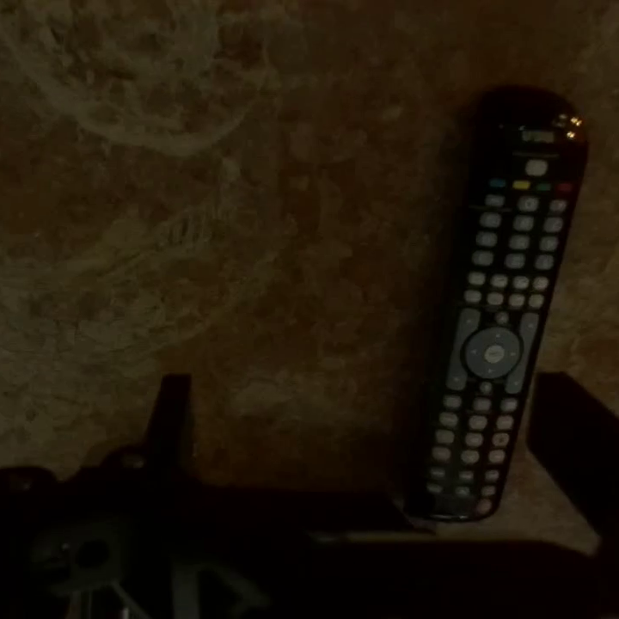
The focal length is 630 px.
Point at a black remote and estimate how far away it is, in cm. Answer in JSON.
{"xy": [531, 136], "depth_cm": 25.2}
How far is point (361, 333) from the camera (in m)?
0.316
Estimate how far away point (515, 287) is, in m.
0.268
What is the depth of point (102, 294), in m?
0.304
